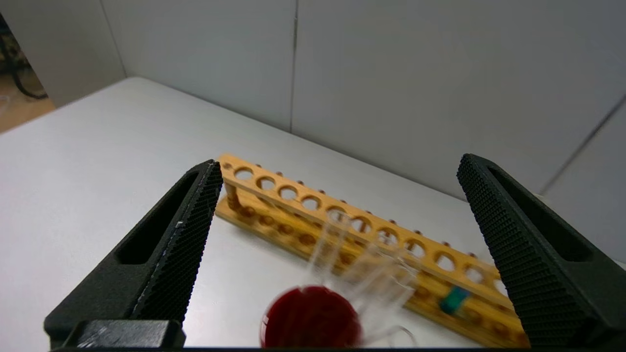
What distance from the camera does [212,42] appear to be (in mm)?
542

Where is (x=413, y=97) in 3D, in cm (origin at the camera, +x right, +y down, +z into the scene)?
(13.7, -11.5, 44.3)

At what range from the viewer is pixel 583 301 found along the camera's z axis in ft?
0.222

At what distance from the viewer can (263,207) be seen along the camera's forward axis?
430 millimetres

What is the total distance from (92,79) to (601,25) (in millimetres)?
953

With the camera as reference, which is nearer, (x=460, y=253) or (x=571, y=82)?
(x=460, y=253)

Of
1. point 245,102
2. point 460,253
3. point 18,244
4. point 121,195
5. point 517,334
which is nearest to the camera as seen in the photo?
point 460,253

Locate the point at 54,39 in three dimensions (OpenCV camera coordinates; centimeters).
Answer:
(-61.8, -33.2, 74.8)

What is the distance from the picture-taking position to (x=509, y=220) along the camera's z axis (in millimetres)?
93

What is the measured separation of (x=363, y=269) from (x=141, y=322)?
1.092 ft

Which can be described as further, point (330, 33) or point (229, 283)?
point (330, 33)

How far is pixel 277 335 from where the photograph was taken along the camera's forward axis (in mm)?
263

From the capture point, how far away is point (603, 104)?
345 mm

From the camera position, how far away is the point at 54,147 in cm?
49.4

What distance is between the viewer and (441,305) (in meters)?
0.350

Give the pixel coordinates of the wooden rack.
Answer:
(313, 215)

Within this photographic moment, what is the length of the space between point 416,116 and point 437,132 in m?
0.038

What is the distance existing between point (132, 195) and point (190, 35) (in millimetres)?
299
